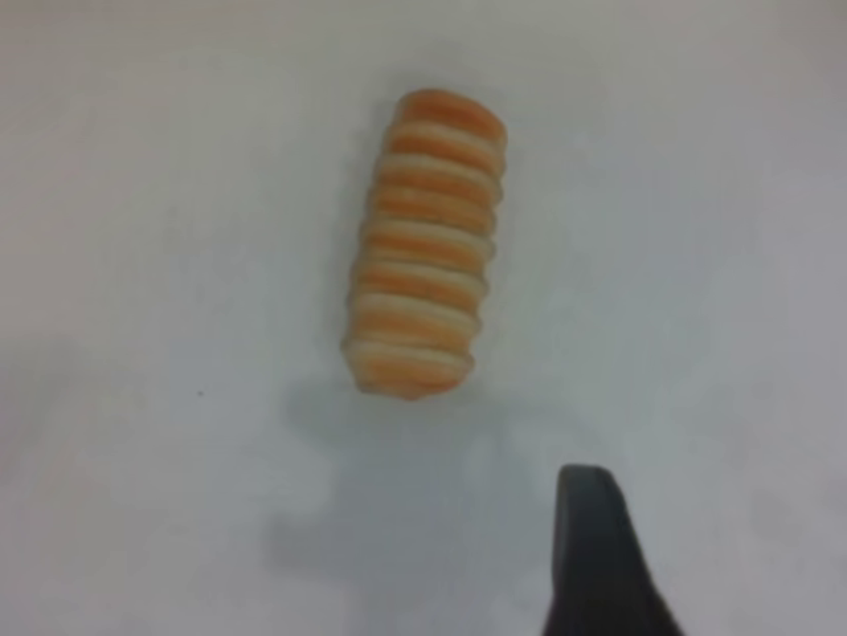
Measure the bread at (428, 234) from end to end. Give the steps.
Real size ≈ 14.2 cm
Endpoints: (398, 397), (454, 95)
Size in pixels = √((454 - 398)² + (397 - 95)²) = 307 px
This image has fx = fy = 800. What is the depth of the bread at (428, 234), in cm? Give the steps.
Depth = focal length · real size / size in pixels = 800 · 14.2 / 307 = 37.0 cm
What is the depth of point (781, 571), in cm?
41.8
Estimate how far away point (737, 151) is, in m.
0.442
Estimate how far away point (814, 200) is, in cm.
44.8
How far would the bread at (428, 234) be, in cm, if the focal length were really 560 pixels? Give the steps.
Depth = focal length · real size / size in pixels = 560 · 14.2 / 307 = 25.9 cm
